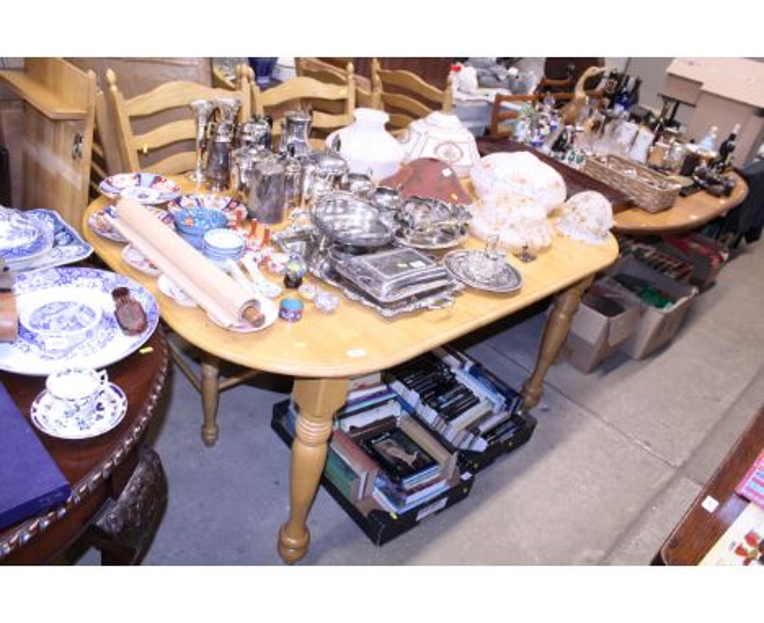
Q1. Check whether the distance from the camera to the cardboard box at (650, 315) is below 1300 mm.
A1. no

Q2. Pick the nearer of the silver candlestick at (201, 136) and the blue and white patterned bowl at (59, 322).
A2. blue and white patterned bowl

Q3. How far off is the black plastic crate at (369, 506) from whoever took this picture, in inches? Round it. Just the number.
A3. 86

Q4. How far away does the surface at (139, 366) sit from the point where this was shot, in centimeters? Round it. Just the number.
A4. 156

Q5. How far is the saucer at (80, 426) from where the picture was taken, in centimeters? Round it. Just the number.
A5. 142

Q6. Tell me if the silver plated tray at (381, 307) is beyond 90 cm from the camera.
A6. yes

